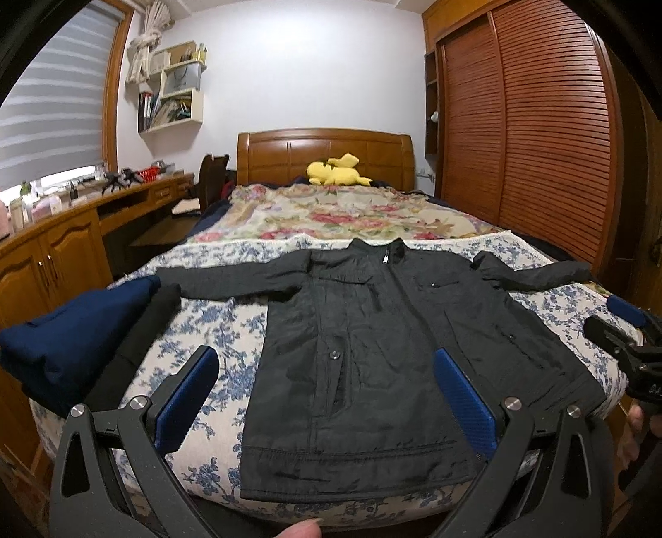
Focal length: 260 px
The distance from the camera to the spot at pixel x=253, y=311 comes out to 43 cm.
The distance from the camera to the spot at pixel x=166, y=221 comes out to 135 cm.
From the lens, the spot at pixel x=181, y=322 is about 39 cm away.
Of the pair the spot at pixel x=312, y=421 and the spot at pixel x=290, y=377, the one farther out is the spot at pixel x=290, y=377.
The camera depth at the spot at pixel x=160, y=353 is 31 cm.
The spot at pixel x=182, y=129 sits 159 cm from the camera.
